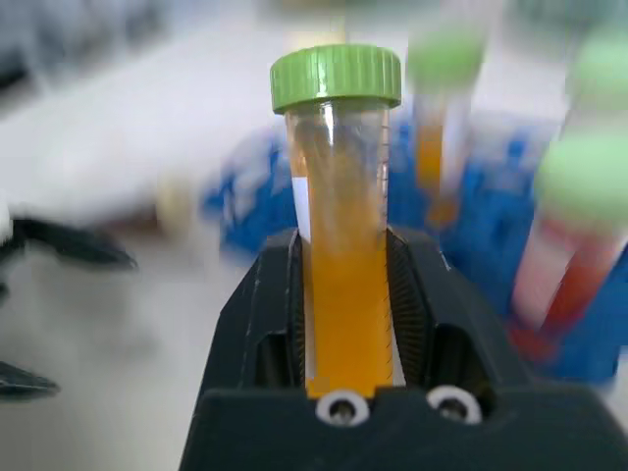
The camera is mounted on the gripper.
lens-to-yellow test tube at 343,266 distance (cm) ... 9.6
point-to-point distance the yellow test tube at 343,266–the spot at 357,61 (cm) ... 4.7
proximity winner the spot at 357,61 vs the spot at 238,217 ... spot at 357,61
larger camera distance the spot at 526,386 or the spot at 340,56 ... spot at 340,56
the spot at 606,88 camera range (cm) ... 13.8
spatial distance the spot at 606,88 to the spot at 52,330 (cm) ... 32.7
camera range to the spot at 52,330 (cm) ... 25.9
